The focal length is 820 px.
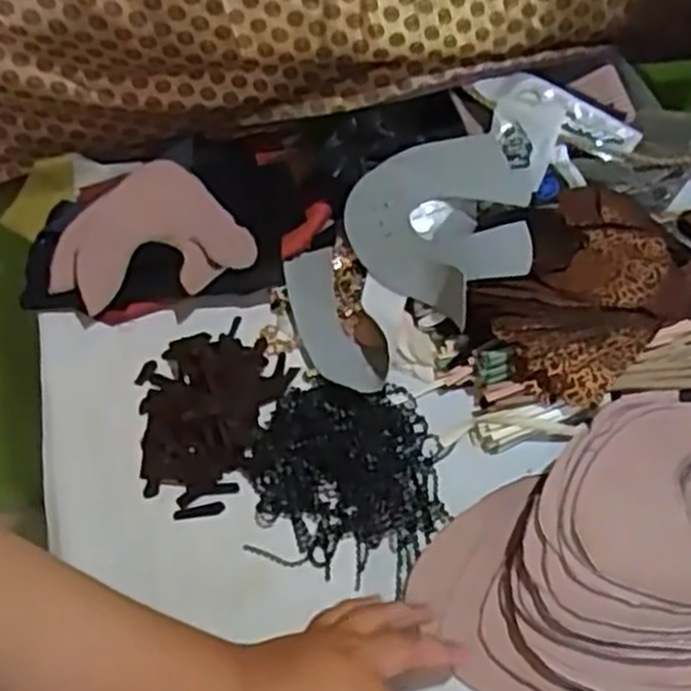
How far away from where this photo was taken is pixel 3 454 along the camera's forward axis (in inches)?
51.50

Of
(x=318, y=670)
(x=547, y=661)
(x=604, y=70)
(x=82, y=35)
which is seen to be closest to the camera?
(x=318, y=670)

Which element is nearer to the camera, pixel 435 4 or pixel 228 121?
pixel 435 4

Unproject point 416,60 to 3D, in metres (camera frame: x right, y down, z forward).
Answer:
(0.072, -0.291, 0.828)

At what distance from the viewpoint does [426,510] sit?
655mm

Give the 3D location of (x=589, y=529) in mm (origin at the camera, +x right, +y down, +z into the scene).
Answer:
(171, 129, 582)

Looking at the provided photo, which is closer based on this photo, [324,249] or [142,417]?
[142,417]

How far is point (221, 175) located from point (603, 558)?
1.846 feet

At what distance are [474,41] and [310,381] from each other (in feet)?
1.27

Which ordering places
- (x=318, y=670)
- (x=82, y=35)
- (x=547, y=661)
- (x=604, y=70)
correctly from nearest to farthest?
(x=318, y=670)
(x=547, y=661)
(x=82, y=35)
(x=604, y=70)

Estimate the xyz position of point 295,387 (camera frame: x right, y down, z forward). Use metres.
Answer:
(-0.044, 0.036, 0.716)

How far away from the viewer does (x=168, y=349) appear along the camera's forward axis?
29.38 inches

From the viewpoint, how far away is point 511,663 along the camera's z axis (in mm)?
576

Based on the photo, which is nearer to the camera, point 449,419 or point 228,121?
point 449,419

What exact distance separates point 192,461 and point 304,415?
0.10 metres

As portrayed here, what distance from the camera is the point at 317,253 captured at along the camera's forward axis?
0.78 meters

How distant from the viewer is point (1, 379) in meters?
1.23

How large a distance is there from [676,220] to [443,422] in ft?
1.07

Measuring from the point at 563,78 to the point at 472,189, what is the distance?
0.669 feet

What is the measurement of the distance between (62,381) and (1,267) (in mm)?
434

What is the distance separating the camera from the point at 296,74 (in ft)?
2.87

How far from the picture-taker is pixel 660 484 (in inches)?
24.32

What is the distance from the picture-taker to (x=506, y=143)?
0.83 m
